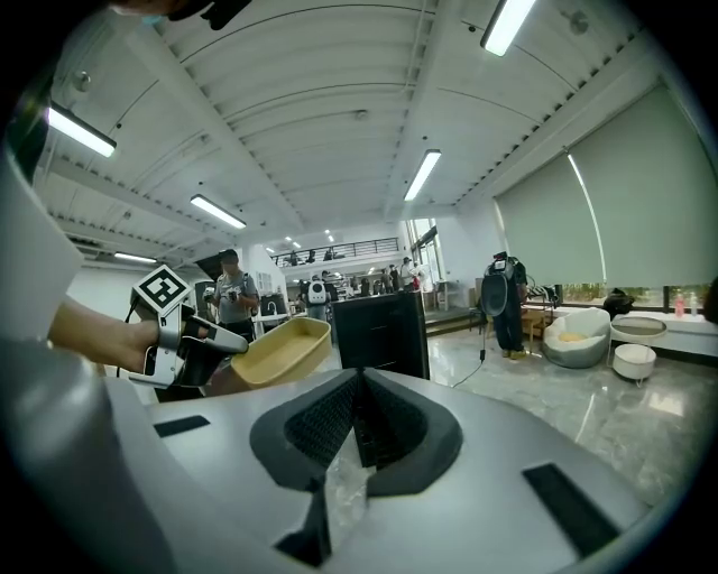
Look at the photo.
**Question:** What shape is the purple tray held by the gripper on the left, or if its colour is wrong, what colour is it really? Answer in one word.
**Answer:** Yellow

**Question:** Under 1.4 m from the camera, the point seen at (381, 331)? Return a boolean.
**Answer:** True

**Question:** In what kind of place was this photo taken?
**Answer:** A large indoor workspace

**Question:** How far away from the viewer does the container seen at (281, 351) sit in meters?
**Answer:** Roughly 0.30 m

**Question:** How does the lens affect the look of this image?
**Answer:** It gives a wide fisheye view with curved distortion and dark corners.

